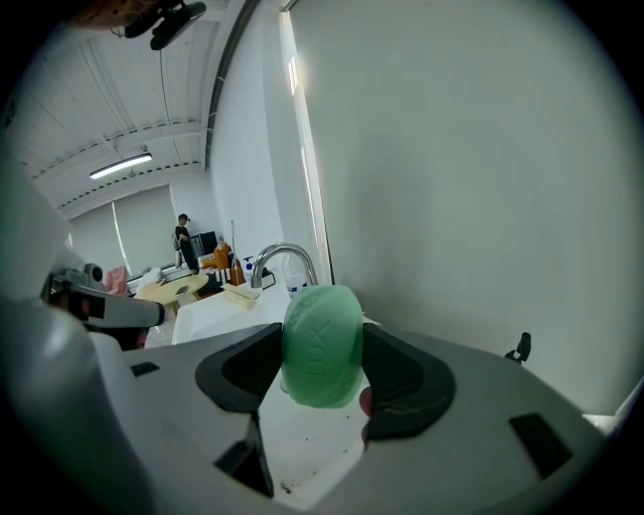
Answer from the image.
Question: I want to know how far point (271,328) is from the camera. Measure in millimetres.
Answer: The depth is 83 millimeters.

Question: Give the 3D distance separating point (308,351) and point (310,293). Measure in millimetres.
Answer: Roughly 36 millimeters.

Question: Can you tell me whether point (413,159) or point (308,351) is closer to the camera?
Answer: Closer: point (308,351)

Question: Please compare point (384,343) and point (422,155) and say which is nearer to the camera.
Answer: I'd say point (384,343).

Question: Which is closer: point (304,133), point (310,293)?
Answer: Pretty sure it's point (310,293).

